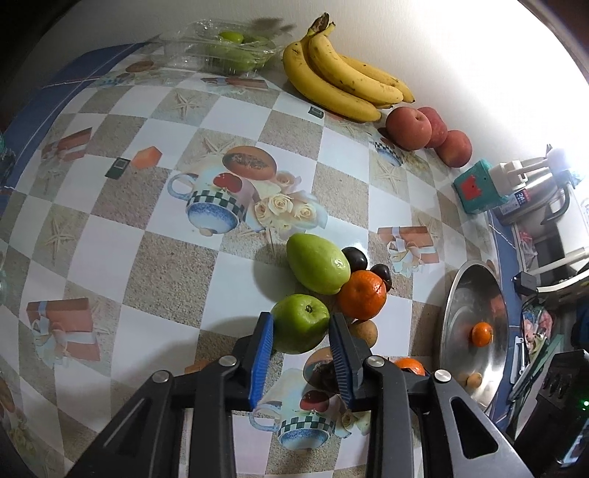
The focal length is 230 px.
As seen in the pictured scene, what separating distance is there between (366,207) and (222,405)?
0.22 metres

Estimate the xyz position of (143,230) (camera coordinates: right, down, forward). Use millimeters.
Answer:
(-125, -23, 151)

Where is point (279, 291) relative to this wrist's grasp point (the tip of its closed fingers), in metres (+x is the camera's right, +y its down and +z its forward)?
(-0.014, -0.010, 0.046)

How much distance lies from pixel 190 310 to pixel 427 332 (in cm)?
24.0

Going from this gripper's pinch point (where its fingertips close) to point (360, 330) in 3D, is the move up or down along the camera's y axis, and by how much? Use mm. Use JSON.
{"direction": "down", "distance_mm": 22}

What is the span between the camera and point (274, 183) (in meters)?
0.20

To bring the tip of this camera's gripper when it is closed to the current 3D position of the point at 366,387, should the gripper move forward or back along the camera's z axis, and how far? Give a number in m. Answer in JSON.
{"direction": "back", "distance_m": 0.060}

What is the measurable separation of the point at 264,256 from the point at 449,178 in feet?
1.24

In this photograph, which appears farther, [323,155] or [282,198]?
[323,155]

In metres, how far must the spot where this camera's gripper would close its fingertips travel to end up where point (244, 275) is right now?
0.06

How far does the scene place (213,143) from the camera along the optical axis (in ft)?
0.62

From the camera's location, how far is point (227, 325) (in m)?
0.15

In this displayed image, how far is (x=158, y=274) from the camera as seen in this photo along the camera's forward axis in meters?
0.15

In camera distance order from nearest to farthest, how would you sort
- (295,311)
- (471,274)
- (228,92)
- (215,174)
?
(295,311) → (215,174) → (228,92) → (471,274)

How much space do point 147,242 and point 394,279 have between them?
232 millimetres

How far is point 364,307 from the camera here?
0.16 metres

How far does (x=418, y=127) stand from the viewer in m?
0.25

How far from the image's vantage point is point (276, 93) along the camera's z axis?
0.791 feet

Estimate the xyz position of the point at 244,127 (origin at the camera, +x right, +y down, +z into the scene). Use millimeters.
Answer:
(-57, -141, 207)

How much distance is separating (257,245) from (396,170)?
21.8 centimetres

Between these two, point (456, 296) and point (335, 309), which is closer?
point (335, 309)

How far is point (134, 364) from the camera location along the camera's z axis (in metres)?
0.12

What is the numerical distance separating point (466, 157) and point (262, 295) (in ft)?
1.45

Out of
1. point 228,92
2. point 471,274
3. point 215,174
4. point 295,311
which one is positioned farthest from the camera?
point 471,274

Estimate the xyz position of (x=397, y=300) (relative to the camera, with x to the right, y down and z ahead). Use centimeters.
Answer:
(10.1, 4.3, 21.3)

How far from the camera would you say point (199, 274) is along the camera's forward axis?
159 millimetres
